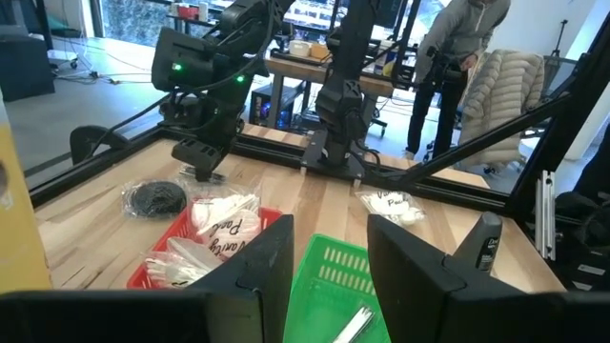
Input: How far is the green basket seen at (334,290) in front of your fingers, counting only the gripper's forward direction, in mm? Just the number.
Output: 195
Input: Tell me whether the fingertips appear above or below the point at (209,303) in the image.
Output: Above
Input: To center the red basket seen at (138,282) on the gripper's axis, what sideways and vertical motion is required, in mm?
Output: left by 154, then down by 120
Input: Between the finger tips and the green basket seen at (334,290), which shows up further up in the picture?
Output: The finger tips
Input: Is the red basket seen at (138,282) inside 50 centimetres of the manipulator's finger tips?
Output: Yes
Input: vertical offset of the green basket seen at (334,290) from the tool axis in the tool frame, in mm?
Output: down by 194
